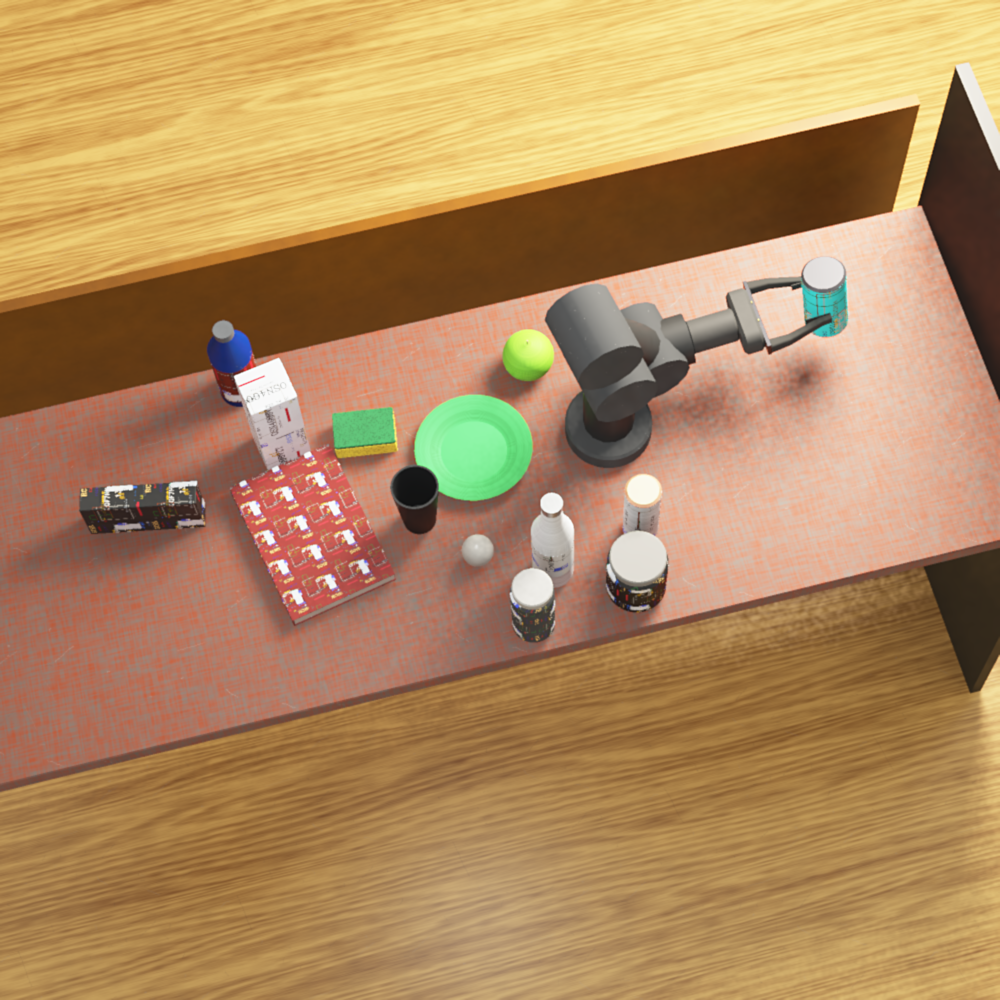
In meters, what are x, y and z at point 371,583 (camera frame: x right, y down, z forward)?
(-0.188, 0.122, 3.006)

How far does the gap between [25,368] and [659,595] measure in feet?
3.576

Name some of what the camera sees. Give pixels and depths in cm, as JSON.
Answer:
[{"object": "plate", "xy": [474, 446], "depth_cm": 311.5}, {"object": "can", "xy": [642, 504], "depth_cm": 292.3}]

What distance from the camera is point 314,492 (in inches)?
120.94

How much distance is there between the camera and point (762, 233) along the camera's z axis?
3.460 metres

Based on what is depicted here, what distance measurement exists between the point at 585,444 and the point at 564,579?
8.49 inches

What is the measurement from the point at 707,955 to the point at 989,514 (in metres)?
0.941

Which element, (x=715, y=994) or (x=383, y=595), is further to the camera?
(x=715, y=994)

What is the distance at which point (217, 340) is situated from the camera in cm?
301.4

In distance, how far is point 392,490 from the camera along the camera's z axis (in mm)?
2967

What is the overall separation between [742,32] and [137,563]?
1.937 meters

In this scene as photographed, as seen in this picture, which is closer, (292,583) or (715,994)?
(292,583)

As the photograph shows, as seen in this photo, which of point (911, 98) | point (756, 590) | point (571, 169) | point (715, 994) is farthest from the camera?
point (571, 169)

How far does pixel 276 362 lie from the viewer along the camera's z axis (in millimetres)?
2968

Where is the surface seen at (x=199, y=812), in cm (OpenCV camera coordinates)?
(-52.8, 54.9, 360.8)

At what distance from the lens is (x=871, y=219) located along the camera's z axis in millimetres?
3268

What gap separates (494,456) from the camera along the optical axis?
3.107 meters

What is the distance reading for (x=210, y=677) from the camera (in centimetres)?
297.5
